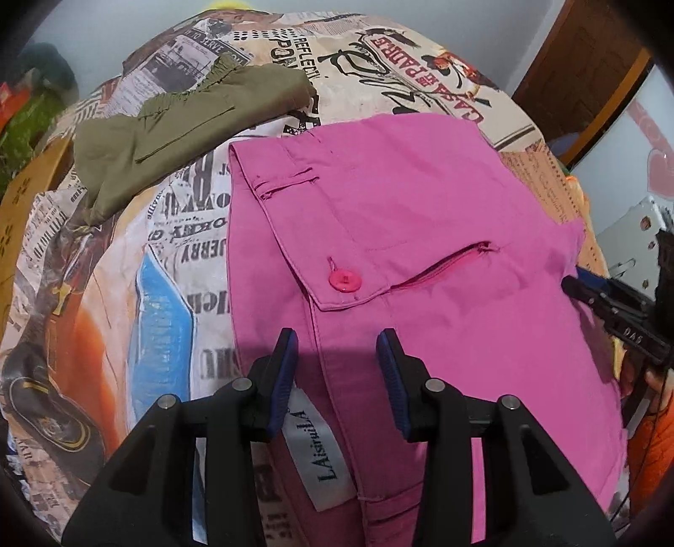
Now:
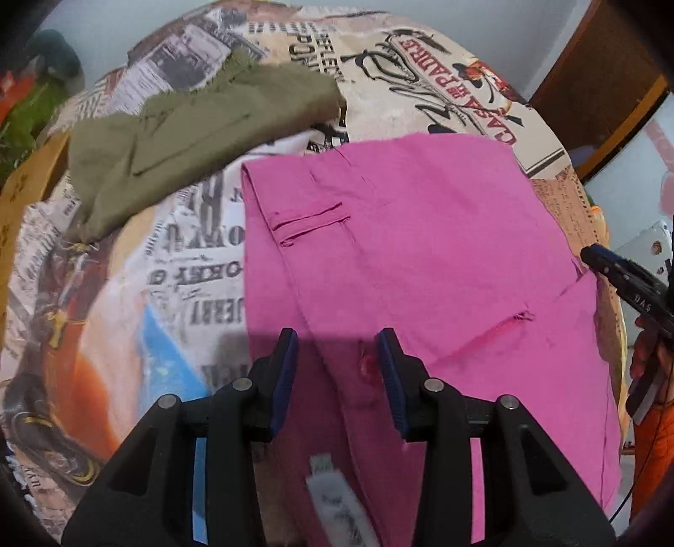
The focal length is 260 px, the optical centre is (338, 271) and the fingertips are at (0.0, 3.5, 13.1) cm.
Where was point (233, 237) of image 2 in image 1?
[220, 201]
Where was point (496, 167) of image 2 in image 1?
[459, 139]
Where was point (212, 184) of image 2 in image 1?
[203, 161]
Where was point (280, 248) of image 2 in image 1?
[260, 201]
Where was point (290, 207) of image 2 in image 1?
[269, 172]
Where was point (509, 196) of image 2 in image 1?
[474, 162]
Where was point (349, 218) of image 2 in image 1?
[318, 178]
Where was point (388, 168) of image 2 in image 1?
[354, 142]
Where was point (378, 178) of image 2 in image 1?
[344, 150]
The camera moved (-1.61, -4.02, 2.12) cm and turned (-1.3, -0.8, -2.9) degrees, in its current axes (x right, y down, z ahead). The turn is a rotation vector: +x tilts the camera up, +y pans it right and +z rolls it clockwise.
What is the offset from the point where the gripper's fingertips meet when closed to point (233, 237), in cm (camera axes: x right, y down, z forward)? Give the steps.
Same point in image 1: (220, 201)
Lens distortion: too large to triangulate
Depth ≈ 16.0 cm
Right of the camera ≈ -6.9 cm
Down from the camera ≈ -2.2 cm
From the fingertips = (right, down, depth) - fingertips = (-6.9, -2.2, 16.0) - (0.0, 3.5, 13.1) = (-6.9, -5.7, 2.9) cm
Would the fingertips close on that exact spot? no
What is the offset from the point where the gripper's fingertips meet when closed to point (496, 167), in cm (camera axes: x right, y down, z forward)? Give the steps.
Same point in image 1: (459, 139)
Lens distortion: too large to triangulate
Depth ≈ 22.4 cm
Right of the camera ≈ 16.8 cm
Down from the camera ≈ -11.1 cm
From the fingertips = (right, down, depth) - fingertips = (16.8, -11.1, 22.4) - (0.0, 3.5, 13.1) = (16.8, -14.6, 9.3) cm
Would the fingertips close on that exact spot? no
